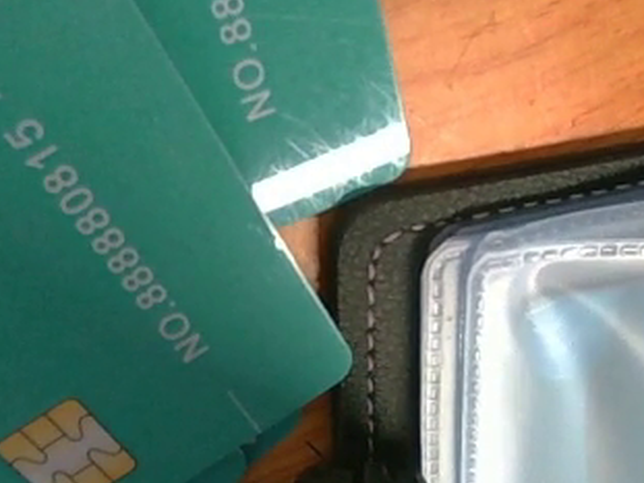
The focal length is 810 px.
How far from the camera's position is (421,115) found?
78 mm

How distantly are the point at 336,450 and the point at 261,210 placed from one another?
35mm

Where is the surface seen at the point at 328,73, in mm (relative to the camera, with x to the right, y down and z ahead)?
(1, -15, 71)

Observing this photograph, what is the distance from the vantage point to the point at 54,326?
70 mm

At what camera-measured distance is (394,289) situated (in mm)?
85

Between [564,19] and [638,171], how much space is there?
2.1 centimetres

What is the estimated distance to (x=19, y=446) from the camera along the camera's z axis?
0.074 m

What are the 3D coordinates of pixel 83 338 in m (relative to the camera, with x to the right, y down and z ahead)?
(-0.021, 0.008, 0.071)

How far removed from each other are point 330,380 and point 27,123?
39mm

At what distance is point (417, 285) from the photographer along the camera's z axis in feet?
0.280

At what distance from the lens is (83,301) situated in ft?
0.228

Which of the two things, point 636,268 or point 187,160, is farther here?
point 636,268

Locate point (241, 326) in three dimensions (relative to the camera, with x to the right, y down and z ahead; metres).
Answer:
(-0.007, 0.008, 0.077)

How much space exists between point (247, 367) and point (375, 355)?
16 mm

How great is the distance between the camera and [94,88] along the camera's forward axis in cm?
6.2

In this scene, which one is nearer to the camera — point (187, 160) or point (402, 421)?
point (187, 160)

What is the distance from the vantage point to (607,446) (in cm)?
9.9

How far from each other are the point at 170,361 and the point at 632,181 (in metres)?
0.053

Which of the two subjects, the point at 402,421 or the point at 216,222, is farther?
the point at 402,421

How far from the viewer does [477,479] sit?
0.096 metres
